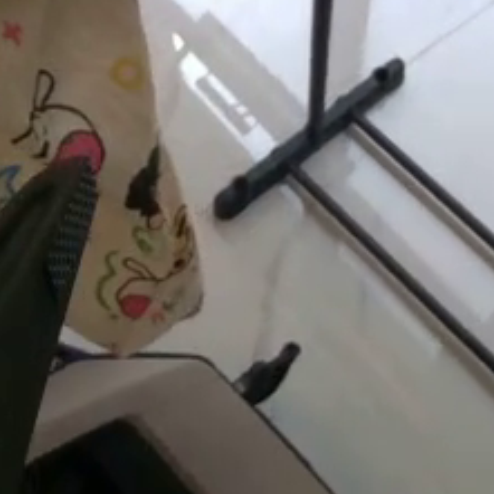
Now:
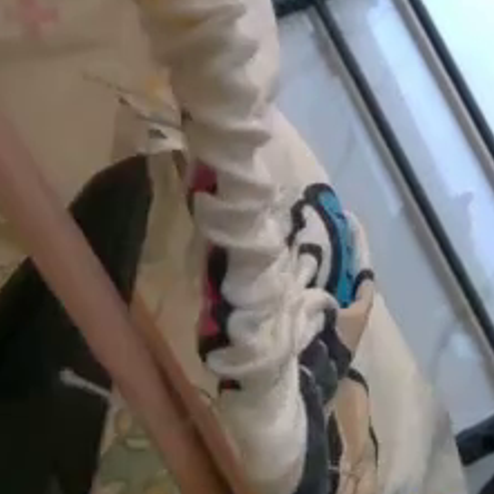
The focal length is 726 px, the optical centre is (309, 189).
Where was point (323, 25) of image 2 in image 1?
[302, 187]
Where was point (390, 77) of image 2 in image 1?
[382, 217]
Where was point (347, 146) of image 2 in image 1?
[360, 298]
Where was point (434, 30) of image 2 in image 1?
[409, 162]
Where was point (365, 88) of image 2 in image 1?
[362, 235]
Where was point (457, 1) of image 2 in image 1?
[420, 130]
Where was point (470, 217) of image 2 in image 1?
out of view
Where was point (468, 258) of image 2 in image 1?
out of view
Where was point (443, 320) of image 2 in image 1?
out of view
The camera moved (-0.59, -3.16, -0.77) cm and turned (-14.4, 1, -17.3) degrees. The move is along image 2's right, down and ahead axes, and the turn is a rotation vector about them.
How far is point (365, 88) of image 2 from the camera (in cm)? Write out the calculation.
Match in image 1: (362, 235)
Lens distortion: small
Corrected for the turn = (362, 235) rotated by (14.4, -1, 17.3) degrees = (361, 66)
Disparity in y = 66 - 88 = -22 px
Pixels from centre = 66 - 189 = -123 px
Depth = (focal length * move down - pixels from centre * move ahead) / disparity = (726 * (-3.16) - (-123) * (-0.77)) / (-22) = (-2294.16 - 94.71) / (-22) = -2388.87 / (-22) = 108.6 cm
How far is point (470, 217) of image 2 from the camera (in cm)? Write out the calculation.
Match in image 1: out of view, so can't triangulate
Depth by eye: about 109.3 cm
